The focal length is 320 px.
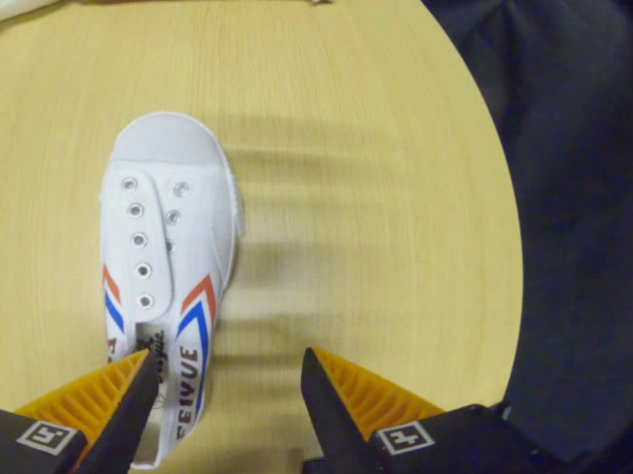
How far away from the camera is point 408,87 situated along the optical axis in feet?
0.874

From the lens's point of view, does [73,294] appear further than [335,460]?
Yes

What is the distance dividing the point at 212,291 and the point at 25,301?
14.4cm

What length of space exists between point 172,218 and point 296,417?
178mm

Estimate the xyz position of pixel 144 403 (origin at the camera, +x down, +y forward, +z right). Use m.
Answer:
(0.083, 0.104, -0.067)

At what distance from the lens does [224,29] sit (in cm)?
22.8

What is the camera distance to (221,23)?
22.9 cm

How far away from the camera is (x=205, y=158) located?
16.8 centimetres

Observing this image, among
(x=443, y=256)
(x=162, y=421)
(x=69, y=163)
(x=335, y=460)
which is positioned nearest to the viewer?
(x=335, y=460)

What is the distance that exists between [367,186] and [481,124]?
0.181m

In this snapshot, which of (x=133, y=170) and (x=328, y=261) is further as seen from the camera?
(x=328, y=261)

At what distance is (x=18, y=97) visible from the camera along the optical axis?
0.161 meters

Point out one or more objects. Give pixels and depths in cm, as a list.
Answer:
- white shoe (167,249): 15.3 cm

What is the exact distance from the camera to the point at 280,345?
197 mm

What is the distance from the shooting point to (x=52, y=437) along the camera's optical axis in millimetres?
47

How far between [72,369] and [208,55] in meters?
0.304

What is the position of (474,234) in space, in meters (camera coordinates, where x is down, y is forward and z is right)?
(-0.002, 0.256, 0.141)

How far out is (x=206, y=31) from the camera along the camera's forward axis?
0.731 ft
